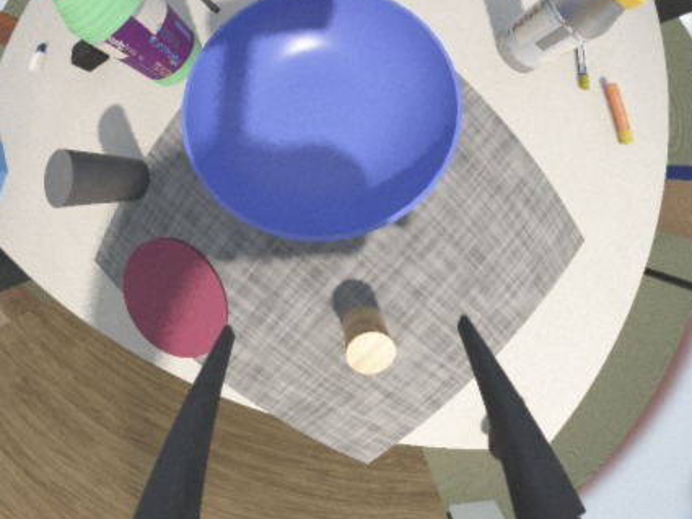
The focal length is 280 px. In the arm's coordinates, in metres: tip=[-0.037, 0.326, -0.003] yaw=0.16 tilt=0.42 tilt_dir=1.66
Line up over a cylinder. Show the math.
Cylinder: at (367, 340)
Spot straight below the gripper: (340, 280)
Error right in the picture ≈ 0.013 m
Error up in the picture ≈ -0.025 m
Picture right, in the arm's axes = (cos(yaw), sin(yaw)) = (cos(0.16), sin(0.16)) = (0.987, 0.159)
Picture up, in the arm's axes = (-sin(yaw), cos(yaw)) = (-0.159, 0.987)
Move = error right × picture right + error up × picture up = 0.013 × (0.987, 0.159) + (-0.025) × (-0.159, 0.987) = (0.017, -0.023) m
Goal = tip + move = (-0.037, 0.326) + (0.017, -0.023) = (-0.020, 0.303) m
Length of the move = √(0.017² + (-0.023)²) = 0.029 m
Lined up to begin with (within 0.02 m)? 0.029 ≥ 0.02, so no
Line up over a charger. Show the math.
Charger: at (93, 61)
Spot straight below the gripper: (340, 280)
Error right in the picture ≈ -0.215 m
Error up in the picture ≈ 0.202 m
Picture right, in the arm's axes = (cos(yaw), sin(yaw)) = (cos(0.16), sin(0.16)) = (0.987, 0.159)
Picture up, in the arm's axes = (-sin(yaw), cos(yaw)) = (-0.159, 0.987)
Move = error right × picture right + error up × picture up = -0.215 × (0.987, 0.159) + 0.202 × (-0.159, 0.987) = (-0.244, 0.165) m
Goal = tip + move = (-0.037, 0.326) + (-0.244, 0.165) = (-0.281, 0.491) m
Length of the move = √((-0.244)² + 0.165²) = 0.295 m
Lined up to begin with (within 0.02 m)? 0.295 ≥ 0.02, so no
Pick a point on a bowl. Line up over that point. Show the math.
Bowl: at (321, 113)
Spot straight below the gripper: (340, 280)
Error right in the picture ≈ -0.009 m
Error up in the picture ≈ 0.114 m
Picture right, in the arm's axes = (cos(yaw), sin(yaw)) = (cos(0.16), sin(0.16)) = (0.987, 0.159)
Picture up, in the arm's axes = (-sin(yaw), cos(yaw)) = (-0.159, 0.987)
Move = error right × picture right + error up × picture up = -0.009 × (0.987, 0.159) + 0.114 × (-0.159, 0.987) = (-0.027, 0.111) m
Goal = tip + move = (-0.037, 0.326) + (-0.027, 0.111) = (-0.064, 0.437) m
Length of the move = √((-0.027)² + 0.111²) = 0.114 m
Lined up to begin with (within 0.02 m)? 0.114 ≥ 0.02, so no
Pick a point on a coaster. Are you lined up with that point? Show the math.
Coaster: at (175, 296)
Spot straight below the gripper: (340, 280)
Error right in the picture ≈ -0.129 m
Error up in the picture ≈ -0.009 m
Picture right, in the arm's axes = (cos(yaw), sin(yaw)) = (cos(0.16), sin(0.16)) = (0.987, 0.159)
Picture up, in the arm's axes = (-sin(yaw), cos(yaw)) = (-0.159, 0.987)
Move = error right × picture right + error up × picture up = -0.129 × (0.987, 0.159) + (-0.009) × (-0.159, 0.987) = (-0.126, -0.029) m
Goal = tip + move = (-0.037, 0.326) + (-0.126, -0.029) = (-0.163, 0.297) m
Length of the move = √((-0.126)² + (-0.029)²) = 0.129 m
Lined up (within 0.02 m)? 0.129 ≥ 0.02, so no
